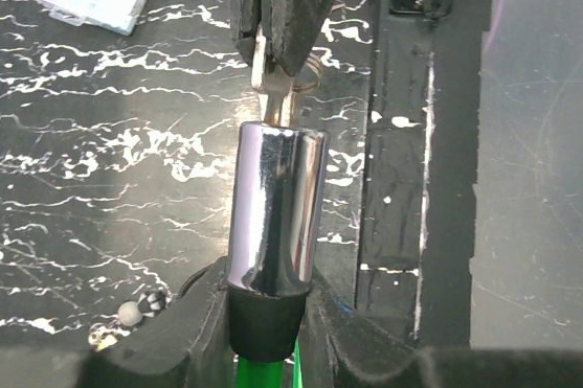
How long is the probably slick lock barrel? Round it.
0.06m
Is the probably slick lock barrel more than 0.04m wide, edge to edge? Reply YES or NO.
NO
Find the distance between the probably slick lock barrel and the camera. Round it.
0.10m
